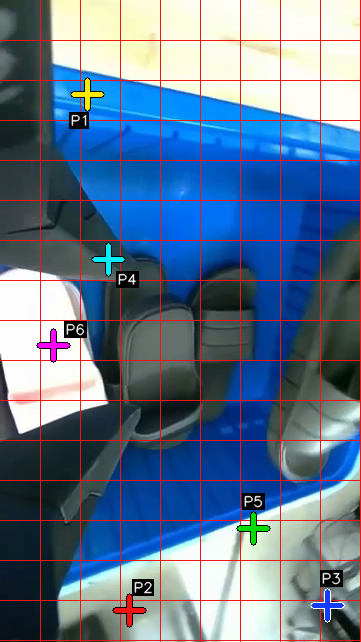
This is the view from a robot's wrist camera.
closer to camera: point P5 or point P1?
point P1
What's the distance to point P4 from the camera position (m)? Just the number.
0.079
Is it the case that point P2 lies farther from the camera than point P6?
Yes.
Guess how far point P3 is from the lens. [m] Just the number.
2.963
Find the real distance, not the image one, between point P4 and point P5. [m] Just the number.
2.994
